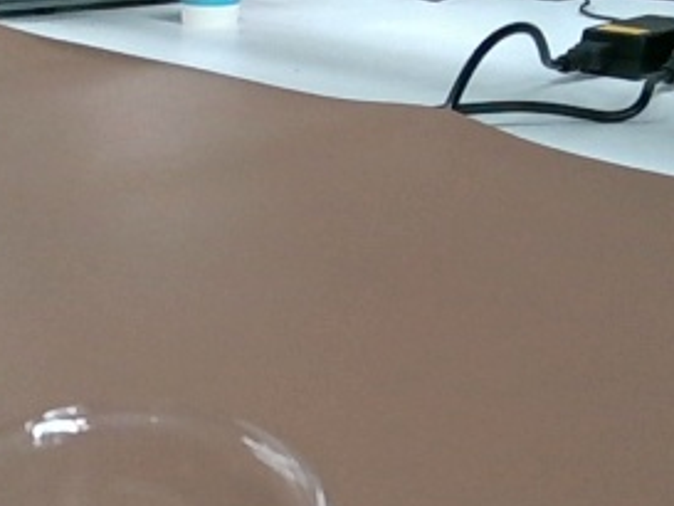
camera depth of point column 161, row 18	88.5 cm.
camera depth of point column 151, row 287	29.6 cm.
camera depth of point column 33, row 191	37.7 cm.
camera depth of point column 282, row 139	46.3 cm.
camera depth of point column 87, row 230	33.9 cm.
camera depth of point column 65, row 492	17.1 cm.
